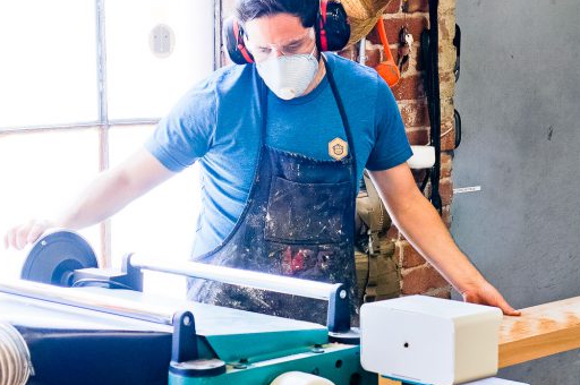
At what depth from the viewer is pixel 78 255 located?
2225 millimetres

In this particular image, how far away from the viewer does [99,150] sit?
10.4 ft

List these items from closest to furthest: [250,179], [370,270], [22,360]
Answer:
1. [22,360]
2. [250,179]
3. [370,270]

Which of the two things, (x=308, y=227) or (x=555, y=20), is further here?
(x=555, y=20)

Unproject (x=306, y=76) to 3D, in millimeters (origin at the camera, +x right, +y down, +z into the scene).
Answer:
(34, -240, 2762)

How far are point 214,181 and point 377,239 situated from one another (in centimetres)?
59

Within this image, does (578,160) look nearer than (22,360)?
No

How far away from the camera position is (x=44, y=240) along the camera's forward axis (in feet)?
7.16

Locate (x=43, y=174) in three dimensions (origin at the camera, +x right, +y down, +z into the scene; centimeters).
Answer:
(-57, -4, 307)

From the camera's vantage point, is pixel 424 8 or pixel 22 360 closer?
pixel 22 360

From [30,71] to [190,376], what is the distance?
153cm

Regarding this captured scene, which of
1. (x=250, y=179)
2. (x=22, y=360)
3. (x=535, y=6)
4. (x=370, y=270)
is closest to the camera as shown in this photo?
(x=22, y=360)

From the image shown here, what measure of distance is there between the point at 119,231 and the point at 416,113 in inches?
35.0

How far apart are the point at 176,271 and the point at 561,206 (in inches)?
90.3

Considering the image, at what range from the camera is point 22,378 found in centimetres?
175

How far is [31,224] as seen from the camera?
2.38 m

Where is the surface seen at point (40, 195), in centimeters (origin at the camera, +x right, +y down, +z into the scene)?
(-57, 1, 307)

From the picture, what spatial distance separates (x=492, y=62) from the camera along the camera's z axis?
3931 mm

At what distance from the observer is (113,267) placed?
3207mm

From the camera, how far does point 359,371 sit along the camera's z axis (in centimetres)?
186

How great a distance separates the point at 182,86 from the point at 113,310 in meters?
1.55

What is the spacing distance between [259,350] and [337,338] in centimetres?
18

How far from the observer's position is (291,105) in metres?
2.85
